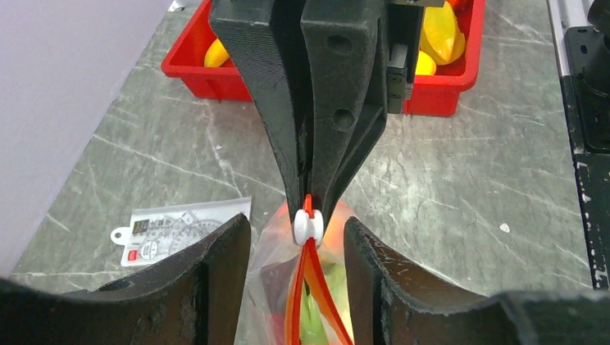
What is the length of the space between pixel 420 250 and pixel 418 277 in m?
0.316

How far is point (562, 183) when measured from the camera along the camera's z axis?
37.8 cm

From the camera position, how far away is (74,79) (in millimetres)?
579

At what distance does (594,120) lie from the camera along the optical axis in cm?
39.5

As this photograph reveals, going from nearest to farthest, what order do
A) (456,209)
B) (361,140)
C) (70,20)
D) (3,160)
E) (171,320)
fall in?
(171,320) → (361,140) → (456,209) → (3,160) → (70,20)

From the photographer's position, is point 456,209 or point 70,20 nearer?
point 456,209

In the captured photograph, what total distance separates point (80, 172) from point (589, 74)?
71.9 centimetres

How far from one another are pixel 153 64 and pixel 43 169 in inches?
10.44

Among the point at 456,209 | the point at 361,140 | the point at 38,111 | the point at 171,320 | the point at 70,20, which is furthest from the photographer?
the point at 70,20

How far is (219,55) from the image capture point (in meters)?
0.598

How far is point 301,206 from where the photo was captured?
0.533ft

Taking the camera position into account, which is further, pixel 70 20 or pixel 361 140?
pixel 70 20

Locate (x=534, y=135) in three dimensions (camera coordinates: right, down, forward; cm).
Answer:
(27.3, -4.4, 41.5)

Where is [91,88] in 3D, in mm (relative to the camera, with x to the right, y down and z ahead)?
(-364, -143, 609)

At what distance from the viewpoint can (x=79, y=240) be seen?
1.630 feet

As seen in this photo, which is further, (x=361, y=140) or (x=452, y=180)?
(x=452, y=180)

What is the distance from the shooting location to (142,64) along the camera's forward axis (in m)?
0.683

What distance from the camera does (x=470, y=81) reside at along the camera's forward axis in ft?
1.247

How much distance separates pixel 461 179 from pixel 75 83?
1.978 feet

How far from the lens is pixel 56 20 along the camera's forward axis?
545mm

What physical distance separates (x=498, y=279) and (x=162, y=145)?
19.21 inches

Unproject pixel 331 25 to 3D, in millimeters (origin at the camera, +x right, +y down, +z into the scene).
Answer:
(8, -41, 100)

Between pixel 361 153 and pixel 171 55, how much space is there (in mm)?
461
